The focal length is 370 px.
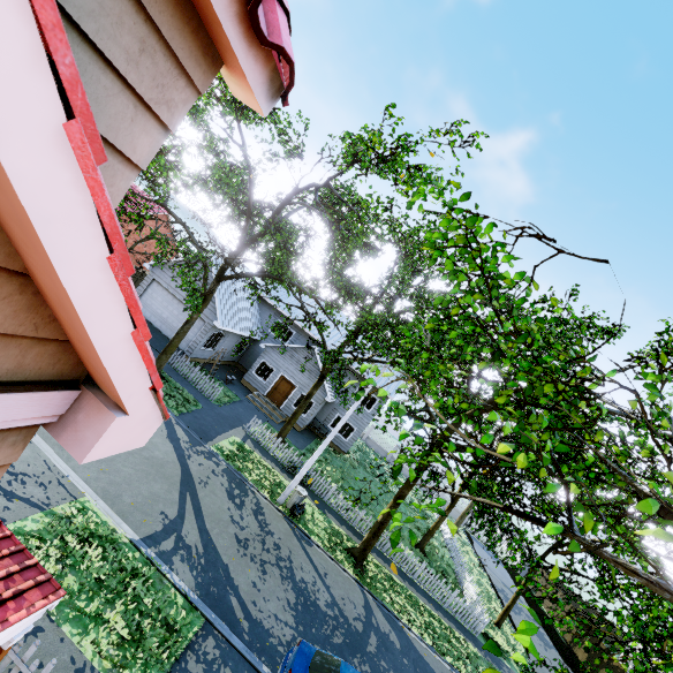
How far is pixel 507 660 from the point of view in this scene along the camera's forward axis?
18.5 m

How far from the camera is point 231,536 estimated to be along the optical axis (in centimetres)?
1256

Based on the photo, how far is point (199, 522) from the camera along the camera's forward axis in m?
12.1

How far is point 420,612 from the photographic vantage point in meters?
16.7

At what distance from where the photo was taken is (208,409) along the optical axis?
20.2 metres

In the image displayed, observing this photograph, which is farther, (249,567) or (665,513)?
(249,567)

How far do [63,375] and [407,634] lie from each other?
59.0ft

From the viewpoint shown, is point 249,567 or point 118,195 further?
point 249,567

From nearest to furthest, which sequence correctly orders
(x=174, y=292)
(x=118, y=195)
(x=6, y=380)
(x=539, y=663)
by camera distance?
(x=6, y=380), (x=118, y=195), (x=539, y=663), (x=174, y=292)

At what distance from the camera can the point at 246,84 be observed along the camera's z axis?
1987mm

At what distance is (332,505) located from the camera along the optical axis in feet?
65.8

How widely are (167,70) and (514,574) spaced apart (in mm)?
46102

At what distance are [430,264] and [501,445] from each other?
2.01m

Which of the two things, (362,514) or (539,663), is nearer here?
(539,663)

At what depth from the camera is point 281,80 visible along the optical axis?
2121mm

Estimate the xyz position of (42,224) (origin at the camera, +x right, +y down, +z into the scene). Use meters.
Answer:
(-0.75, -0.29, 0.94)

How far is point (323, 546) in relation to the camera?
52.7 feet

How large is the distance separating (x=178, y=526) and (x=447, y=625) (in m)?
14.2

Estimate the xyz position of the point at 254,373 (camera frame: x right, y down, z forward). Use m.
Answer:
(-6.38, 2.91, 28.47)

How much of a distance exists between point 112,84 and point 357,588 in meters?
17.9

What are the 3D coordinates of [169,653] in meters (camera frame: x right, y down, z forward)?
(-3.57, 6.80, 7.82)

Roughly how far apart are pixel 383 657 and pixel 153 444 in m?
11.1

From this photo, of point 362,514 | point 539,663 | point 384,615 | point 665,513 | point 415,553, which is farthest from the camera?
point 415,553
